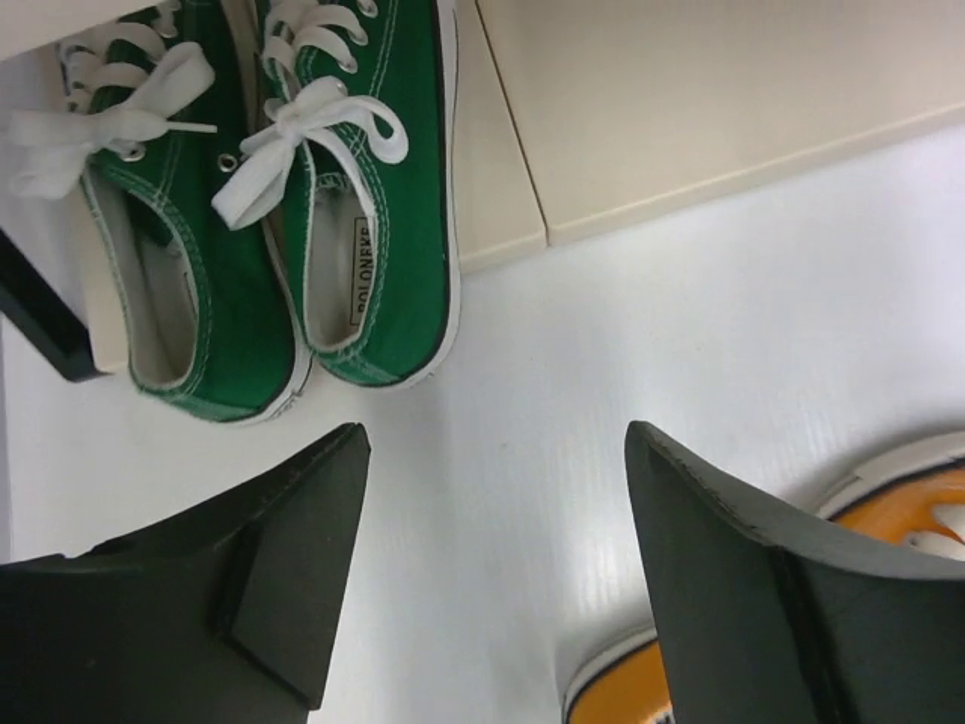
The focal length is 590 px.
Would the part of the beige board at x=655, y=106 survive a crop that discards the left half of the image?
yes
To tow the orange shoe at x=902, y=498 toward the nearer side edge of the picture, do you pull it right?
yes
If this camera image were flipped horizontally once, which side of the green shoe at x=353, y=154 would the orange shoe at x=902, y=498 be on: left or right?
left
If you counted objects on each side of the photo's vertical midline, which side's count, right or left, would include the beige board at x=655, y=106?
right
